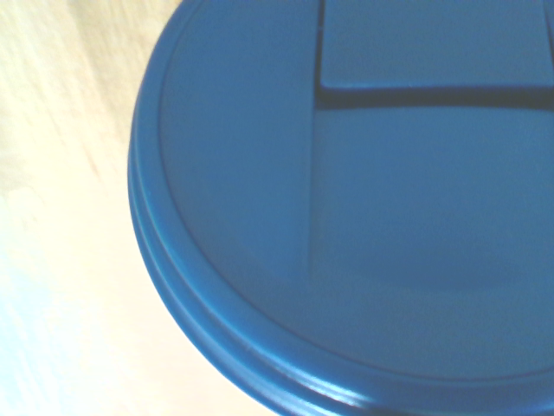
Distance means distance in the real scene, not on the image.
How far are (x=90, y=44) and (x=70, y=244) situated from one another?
0.140 meters

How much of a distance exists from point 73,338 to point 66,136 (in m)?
0.166

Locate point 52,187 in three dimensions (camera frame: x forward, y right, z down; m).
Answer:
(0.349, -0.149, -0.010)

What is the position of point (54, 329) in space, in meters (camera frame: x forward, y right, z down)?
(0.401, -0.169, 0.096)

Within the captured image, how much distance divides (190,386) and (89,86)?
26.6cm

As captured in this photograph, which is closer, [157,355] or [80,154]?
[80,154]

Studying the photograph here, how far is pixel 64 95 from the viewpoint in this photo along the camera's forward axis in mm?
323

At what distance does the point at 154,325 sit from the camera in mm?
416

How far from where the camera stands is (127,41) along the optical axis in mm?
315

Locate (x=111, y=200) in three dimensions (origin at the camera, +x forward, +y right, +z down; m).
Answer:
(0.360, -0.114, -0.002)

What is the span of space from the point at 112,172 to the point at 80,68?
0.229ft

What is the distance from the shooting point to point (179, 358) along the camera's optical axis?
437mm

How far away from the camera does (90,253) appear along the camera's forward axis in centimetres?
37.6

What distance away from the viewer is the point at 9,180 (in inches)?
13.46

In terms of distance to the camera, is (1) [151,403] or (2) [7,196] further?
(1) [151,403]

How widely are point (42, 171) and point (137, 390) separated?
0.686 feet

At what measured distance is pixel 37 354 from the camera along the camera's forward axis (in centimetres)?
41.0

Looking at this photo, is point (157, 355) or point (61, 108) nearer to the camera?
point (61, 108)

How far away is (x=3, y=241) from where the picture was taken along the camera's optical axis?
0.360 meters

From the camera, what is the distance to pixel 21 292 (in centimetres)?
38.1

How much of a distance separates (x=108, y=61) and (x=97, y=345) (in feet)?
0.734
